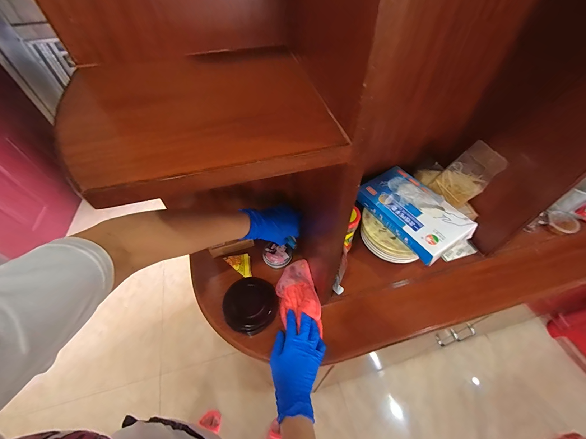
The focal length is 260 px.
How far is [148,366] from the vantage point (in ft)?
4.241

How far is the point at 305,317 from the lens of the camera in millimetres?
527

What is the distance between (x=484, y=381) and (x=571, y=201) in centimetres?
97.0

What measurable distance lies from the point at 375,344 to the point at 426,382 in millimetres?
954

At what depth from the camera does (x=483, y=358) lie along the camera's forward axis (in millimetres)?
1230

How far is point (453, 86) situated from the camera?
494 mm

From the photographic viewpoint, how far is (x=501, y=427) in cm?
113.5

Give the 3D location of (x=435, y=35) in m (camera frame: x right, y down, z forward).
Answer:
(0.231, -0.299, 0.424)

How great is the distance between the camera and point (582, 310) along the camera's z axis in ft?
4.084

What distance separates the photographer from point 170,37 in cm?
33.1

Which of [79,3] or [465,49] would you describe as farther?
[465,49]

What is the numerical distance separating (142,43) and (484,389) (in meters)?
1.695

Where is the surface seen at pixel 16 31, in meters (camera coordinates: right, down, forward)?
(-1.603, -1.091, 1.515)

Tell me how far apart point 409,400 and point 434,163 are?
1.087m

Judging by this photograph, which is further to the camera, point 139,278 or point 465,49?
point 139,278

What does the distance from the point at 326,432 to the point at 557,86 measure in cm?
131.0

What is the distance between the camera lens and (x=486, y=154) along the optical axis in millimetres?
534

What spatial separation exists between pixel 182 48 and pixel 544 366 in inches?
72.01

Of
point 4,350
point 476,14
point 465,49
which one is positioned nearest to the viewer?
point 4,350

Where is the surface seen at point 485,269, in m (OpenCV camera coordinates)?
(0.454, 0.118, 0.616)

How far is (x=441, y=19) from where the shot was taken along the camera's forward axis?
405 millimetres

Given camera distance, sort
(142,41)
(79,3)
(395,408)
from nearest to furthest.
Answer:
(79,3) < (142,41) < (395,408)

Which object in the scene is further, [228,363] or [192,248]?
[228,363]
